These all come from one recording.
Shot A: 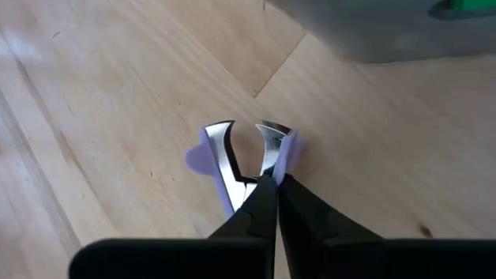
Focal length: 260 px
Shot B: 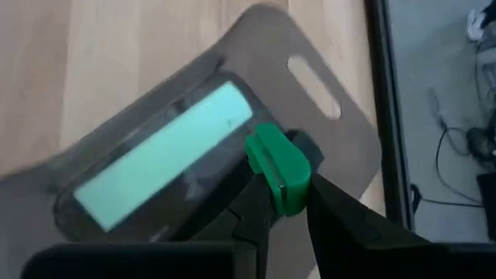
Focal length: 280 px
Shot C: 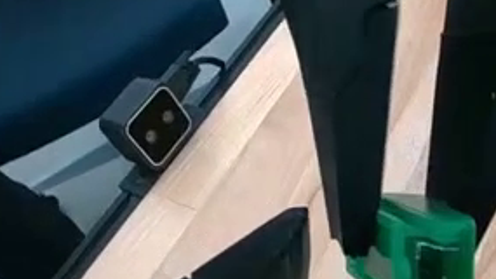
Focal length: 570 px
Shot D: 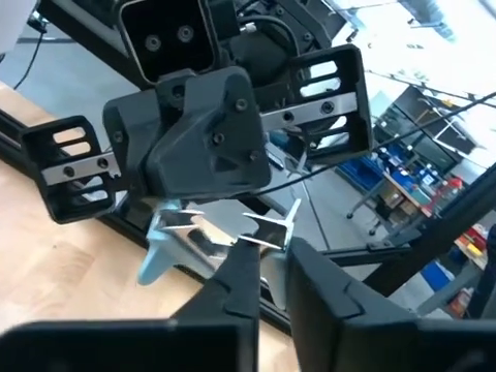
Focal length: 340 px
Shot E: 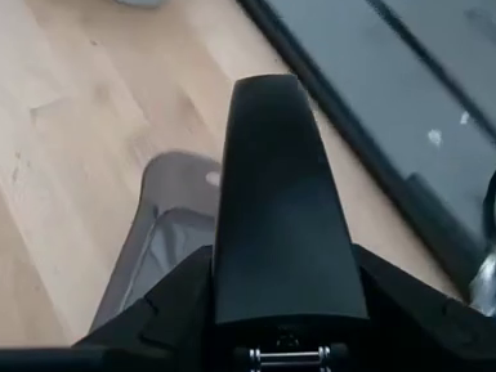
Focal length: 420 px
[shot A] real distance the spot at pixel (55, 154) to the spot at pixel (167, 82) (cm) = 12.3
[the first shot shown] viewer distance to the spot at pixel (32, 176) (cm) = 21.1
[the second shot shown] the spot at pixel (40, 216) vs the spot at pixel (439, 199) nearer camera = spot at pixel (40, 216)
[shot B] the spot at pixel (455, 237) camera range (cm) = 162.0
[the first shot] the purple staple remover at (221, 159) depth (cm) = 12.0
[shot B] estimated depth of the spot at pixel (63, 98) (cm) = 19.3
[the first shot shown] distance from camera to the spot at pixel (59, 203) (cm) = 19.7
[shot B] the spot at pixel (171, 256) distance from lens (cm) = 3.5
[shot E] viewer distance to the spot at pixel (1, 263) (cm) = 31.9
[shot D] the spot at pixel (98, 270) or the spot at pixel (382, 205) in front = spot at pixel (98, 270)
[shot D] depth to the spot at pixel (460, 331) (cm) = 3.6
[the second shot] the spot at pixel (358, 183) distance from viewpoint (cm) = 19.3
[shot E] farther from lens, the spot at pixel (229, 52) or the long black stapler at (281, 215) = spot at pixel (229, 52)
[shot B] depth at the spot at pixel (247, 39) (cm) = 26.0
